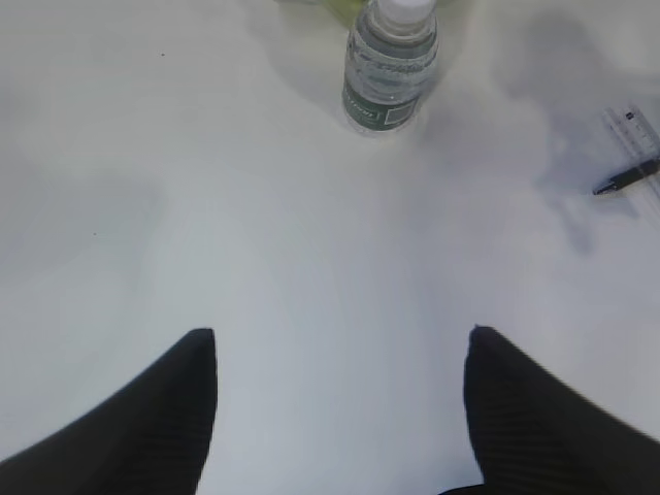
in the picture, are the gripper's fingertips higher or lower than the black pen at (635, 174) lower
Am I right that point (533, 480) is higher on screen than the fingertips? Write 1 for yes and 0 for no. 0
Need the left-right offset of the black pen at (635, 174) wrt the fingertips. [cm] right by 24.7 centimetres
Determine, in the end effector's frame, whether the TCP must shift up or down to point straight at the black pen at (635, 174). down
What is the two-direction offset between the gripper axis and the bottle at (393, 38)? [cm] right by 3.2 centimetres and up by 7.1 centimetres
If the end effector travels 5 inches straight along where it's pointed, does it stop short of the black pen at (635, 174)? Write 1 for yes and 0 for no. 1
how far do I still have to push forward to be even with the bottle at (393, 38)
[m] ~0.212 metres
